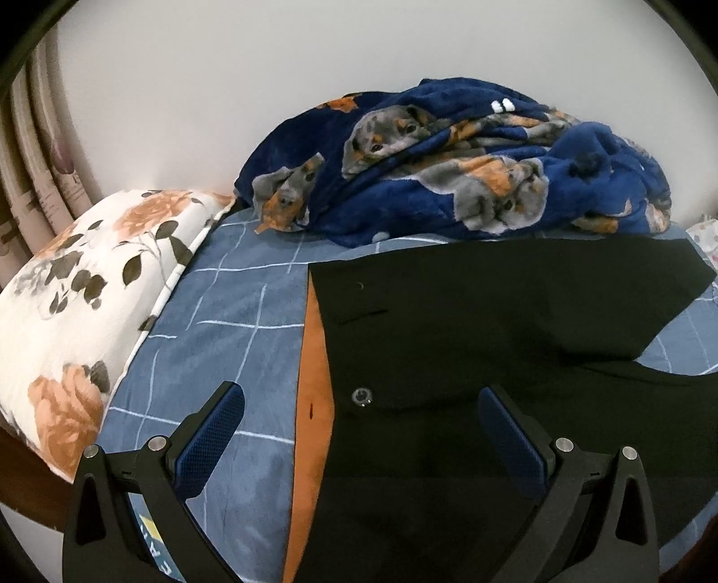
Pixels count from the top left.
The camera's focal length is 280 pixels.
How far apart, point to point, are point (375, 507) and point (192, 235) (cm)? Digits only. 47.6
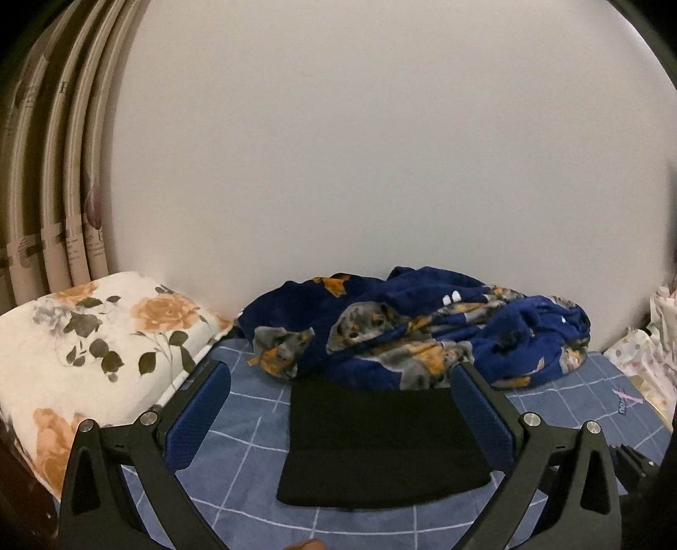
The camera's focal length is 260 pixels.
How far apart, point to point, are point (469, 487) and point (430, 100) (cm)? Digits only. 70.6
